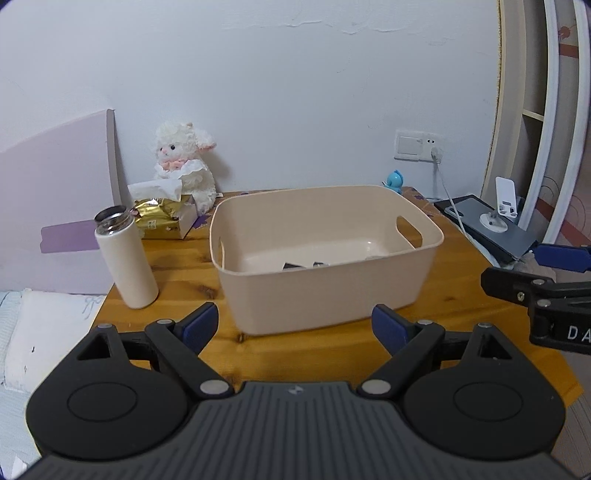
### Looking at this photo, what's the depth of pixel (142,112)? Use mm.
roughly 581 millimeters

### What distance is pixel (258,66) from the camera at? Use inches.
roughly 22.5 inches

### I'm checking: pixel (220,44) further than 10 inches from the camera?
yes

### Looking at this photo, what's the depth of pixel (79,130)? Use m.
roughly 0.527 meters

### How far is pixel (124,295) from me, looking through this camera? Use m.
roughly 0.358 meters

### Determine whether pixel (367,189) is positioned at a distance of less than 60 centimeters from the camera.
yes

